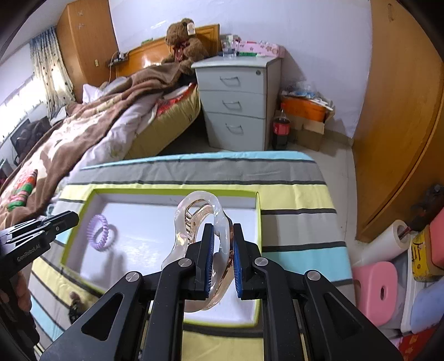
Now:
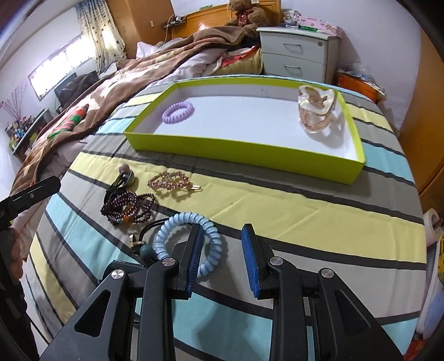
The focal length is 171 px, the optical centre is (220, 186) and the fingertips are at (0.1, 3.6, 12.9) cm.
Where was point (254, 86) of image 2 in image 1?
[163, 196]
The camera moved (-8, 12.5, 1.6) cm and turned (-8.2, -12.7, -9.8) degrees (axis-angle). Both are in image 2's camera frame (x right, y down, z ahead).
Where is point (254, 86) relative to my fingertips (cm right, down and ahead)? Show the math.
Match in image 1: (163, 196)
Lens distortion: too large to triangulate
Depth: about 23.0 cm
Right of the camera: about 5.3 cm
Down from the camera: about -15.6 cm
Offset = (right, down, depth) - fingertips = (5.3, -15.6, 23.0) - (0.1, 3.6, 12.9) = (5.2, -19.2, 10.1) cm
Would the fingertips close on that exact spot? no
